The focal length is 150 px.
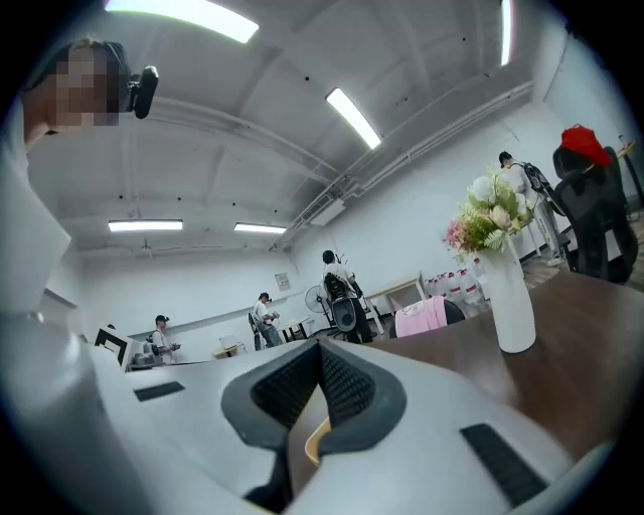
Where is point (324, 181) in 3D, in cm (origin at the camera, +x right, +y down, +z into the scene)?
(6.7, -172.4, 296.1)

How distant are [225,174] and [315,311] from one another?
3.621 metres

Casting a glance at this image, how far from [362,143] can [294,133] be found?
4.854ft

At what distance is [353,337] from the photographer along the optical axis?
6.897 feet

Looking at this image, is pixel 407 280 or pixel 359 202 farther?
pixel 359 202

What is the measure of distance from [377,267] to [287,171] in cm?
270.6

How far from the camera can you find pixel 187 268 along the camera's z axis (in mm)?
2723

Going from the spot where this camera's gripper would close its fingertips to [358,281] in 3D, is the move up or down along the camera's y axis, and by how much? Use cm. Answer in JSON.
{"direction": "down", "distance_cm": 36.8}

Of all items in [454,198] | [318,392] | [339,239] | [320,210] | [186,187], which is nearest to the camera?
[318,392]

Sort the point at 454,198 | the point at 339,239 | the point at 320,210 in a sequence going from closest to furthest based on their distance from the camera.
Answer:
the point at 454,198 → the point at 320,210 → the point at 339,239

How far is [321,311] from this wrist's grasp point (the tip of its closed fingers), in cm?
402.9

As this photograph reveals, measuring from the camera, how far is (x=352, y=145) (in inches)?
101.59

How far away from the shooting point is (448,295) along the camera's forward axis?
6.869 feet

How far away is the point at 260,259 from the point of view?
412.6cm

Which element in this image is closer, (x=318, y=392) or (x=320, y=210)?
(x=318, y=392)

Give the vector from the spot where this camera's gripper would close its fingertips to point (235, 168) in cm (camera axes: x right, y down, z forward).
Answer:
(-139.0, -161.4, 195.5)

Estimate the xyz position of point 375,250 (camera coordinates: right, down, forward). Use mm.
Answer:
(1207, -279, 3250)

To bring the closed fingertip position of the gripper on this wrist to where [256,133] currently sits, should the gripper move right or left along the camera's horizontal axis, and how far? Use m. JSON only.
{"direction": "left", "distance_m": 0.939}

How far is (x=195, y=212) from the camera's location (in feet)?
7.844

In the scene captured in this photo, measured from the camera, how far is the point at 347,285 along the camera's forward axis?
221.4 centimetres

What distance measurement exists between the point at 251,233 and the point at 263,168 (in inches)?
74.37

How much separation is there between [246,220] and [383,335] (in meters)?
3.746

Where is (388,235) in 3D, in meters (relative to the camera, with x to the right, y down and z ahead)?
(1.432, -0.588, 3.037)

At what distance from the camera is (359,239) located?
349.6 centimetres

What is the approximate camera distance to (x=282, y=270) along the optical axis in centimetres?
450.2

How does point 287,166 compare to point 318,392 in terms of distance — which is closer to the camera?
point 318,392

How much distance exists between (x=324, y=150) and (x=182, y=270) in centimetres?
384.1
